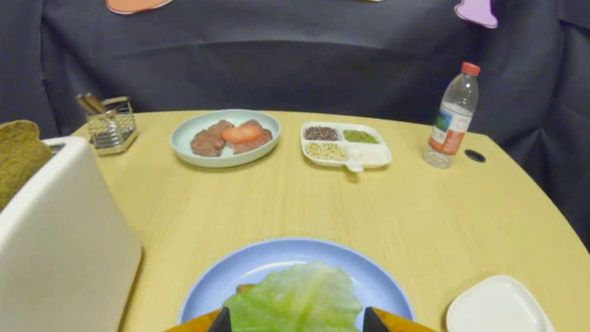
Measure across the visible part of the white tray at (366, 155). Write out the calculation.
True size ≈ 16.9 cm
Edge pixels: (301, 143), (390, 151)
Size in pixels = sqrt((390 - 301)^2 + (151 - 143)^2) = 89 px
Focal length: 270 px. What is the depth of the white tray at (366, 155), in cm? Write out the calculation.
Distance = focal length * true size / size in pixels = 270 * 16.9 / 89 = 51.3 cm
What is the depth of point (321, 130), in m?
0.538
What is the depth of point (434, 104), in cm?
74.4
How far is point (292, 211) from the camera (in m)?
0.356
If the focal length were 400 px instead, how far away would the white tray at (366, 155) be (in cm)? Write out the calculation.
Distance = focal length * true size / size in pixels = 400 * 16.9 / 89 = 76.0 cm
